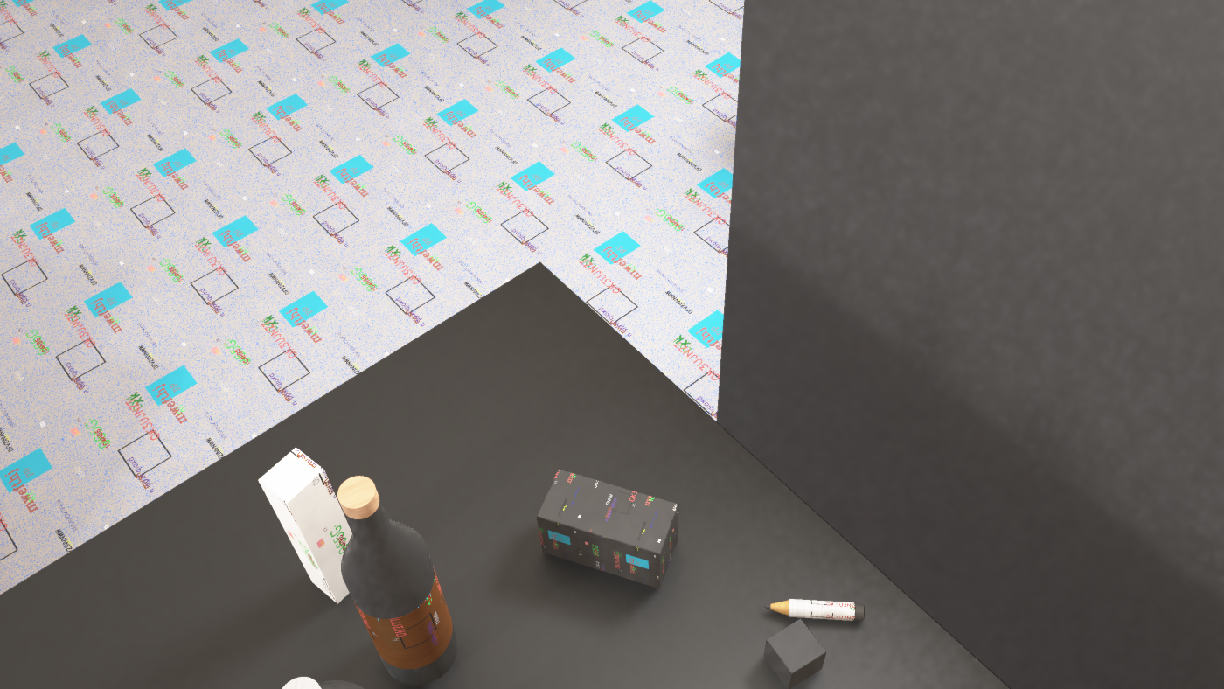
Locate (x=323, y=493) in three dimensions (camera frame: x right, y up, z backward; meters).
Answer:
(-0.266, -0.138, -1.040)

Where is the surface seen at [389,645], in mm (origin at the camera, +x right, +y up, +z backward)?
(-204, -276, -1032)

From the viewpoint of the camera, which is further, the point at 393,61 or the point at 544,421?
the point at 393,61

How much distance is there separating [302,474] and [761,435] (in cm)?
115.2

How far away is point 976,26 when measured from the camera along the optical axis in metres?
1.151

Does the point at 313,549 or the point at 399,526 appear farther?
the point at 313,549

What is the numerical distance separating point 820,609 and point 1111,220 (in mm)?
494

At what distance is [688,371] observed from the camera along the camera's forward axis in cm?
234.3

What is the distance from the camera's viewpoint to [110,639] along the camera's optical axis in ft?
3.755

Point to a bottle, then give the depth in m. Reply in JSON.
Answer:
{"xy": [395, 588], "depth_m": 0.955}

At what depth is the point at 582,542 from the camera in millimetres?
1138

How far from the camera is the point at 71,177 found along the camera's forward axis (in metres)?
2.783

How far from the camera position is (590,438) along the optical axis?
1277 millimetres

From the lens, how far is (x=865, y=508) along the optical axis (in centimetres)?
186.9

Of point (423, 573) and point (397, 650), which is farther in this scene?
point (397, 650)

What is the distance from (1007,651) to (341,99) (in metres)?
2.097

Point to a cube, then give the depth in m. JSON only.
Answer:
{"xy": [794, 654], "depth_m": 1.067}

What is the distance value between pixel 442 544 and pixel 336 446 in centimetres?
18.5

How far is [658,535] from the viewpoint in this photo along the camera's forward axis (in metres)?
1.111
